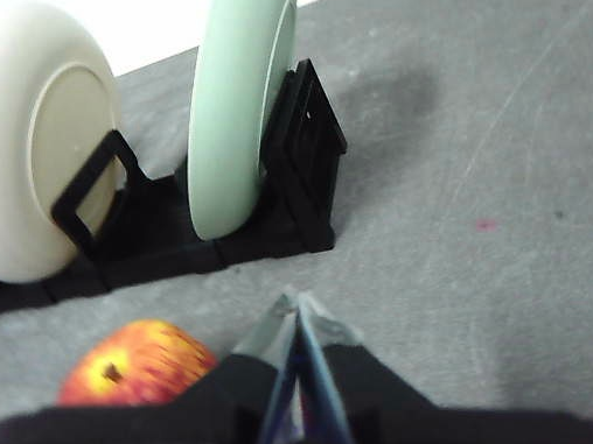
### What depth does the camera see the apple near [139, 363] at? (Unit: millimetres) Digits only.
232

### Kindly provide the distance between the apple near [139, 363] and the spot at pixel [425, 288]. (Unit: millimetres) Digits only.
147

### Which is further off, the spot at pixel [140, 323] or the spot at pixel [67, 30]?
spot at pixel [67, 30]

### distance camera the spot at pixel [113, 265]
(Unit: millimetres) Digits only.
385

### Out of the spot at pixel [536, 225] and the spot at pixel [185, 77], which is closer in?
spot at pixel [536, 225]

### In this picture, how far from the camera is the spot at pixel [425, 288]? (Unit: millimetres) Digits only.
279

